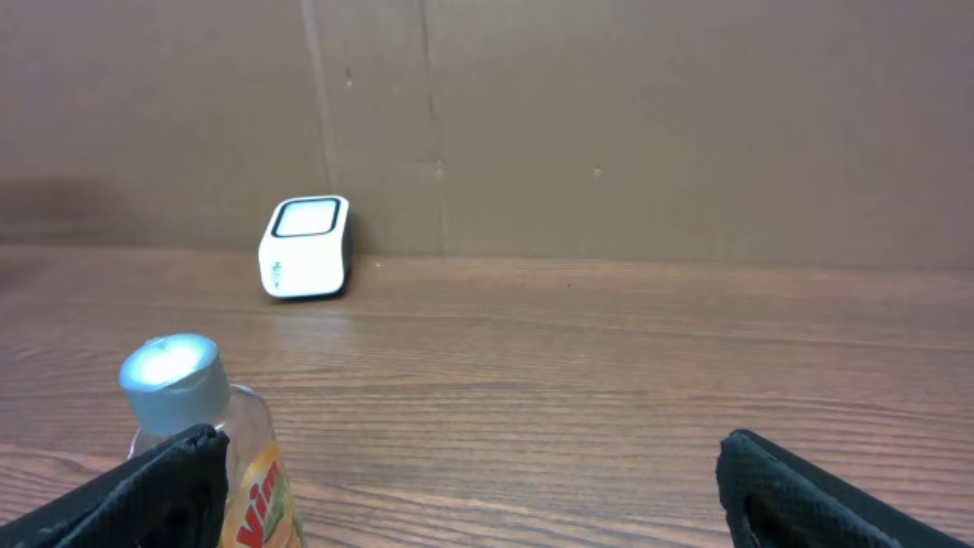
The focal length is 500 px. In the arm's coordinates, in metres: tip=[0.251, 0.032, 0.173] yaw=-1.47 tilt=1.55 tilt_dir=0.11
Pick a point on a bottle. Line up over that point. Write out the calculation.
Bottle: pixel (180, 393)
Going straight down, the gripper lands: below the image
Gap right in the image ≈ -0.106 m
Gap up in the image ≈ 0.062 m
Image right, in the arm's axes = (cos(yaw), sin(yaw)) = (cos(-1.47), sin(-1.47)) = (0.101, -0.995)
Image up, in the arm's axes = (-sin(yaw), cos(yaw)) = (0.995, 0.101)
Move = gap right × image right + gap up × image up = -0.106 × (0.101, -0.995) + 0.062 × (0.995, 0.101) = (0.051, 0.112) m
Target = tip + move = (0.251, 0.032) + (0.051, 0.112) = (0.302, 0.144) m
Distance to move = √(0.051² + 0.112²) = 0.123 m
Already lined up (within 0.02 m)? 0.123 ≥ 0.02, so no
